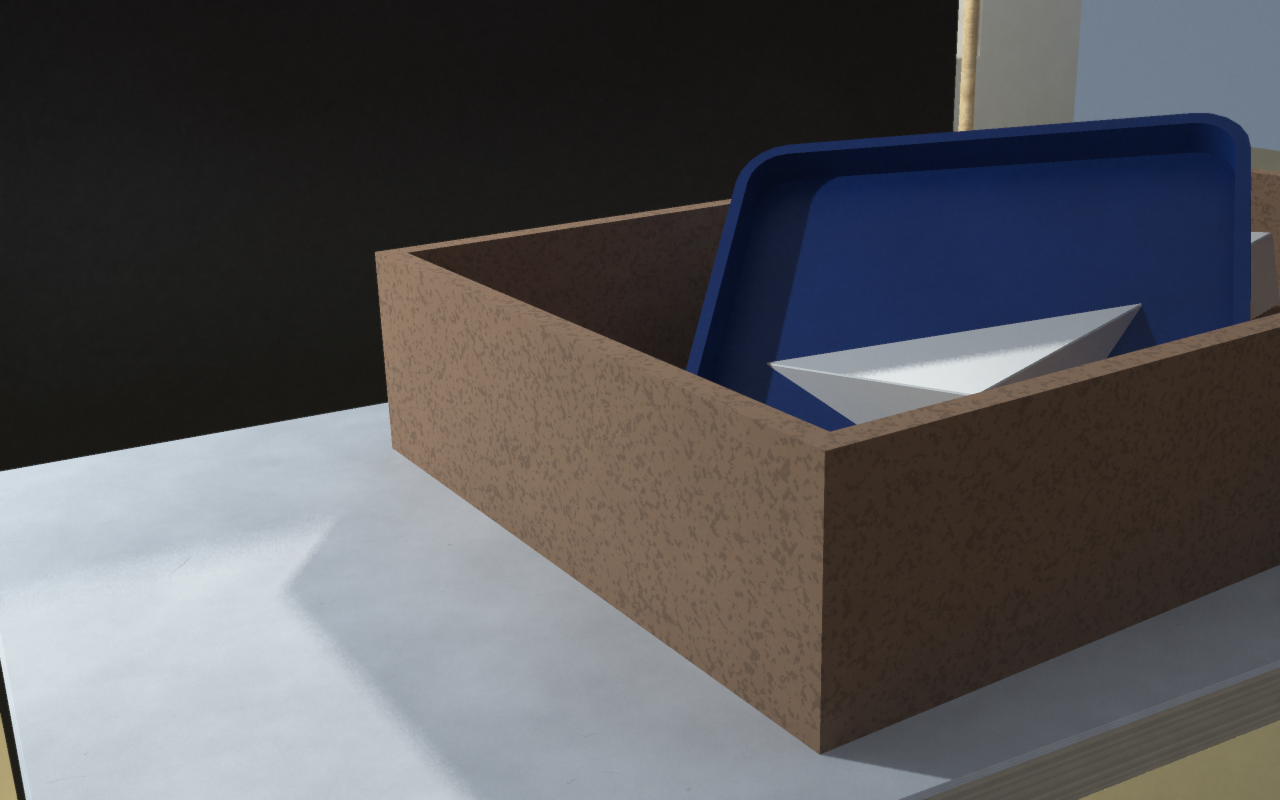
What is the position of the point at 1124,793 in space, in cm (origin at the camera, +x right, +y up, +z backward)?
(54.5, -44.2, -156.7)

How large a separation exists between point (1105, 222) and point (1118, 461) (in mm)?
256

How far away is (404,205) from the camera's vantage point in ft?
3.79

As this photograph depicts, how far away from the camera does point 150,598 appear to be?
0.65m

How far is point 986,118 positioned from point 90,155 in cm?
499.7

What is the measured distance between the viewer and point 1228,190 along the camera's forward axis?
76.5 cm

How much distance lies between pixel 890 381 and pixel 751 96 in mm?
619

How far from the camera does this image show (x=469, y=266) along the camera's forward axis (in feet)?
2.68

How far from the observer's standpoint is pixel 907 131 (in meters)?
1.37

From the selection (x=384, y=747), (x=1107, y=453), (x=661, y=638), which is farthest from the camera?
(x=661, y=638)

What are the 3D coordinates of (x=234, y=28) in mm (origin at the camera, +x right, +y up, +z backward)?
(-307, 281, -1055)

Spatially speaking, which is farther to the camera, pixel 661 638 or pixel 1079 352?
pixel 1079 352

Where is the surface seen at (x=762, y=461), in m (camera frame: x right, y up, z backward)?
(0.045, -0.023, -0.510)

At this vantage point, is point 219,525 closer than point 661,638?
No

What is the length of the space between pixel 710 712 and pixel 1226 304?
0.37 m

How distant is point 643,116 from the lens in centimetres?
123.5

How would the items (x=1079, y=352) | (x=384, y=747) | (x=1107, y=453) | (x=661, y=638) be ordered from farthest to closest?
1. (x=1079, y=352)
2. (x=661, y=638)
3. (x=1107, y=453)
4. (x=384, y=747)

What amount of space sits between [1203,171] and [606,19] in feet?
1.88

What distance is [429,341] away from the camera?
29.73 inches

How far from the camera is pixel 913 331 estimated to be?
2.566 feet

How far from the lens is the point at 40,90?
100.4 centimetres

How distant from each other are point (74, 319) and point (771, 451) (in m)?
0.73
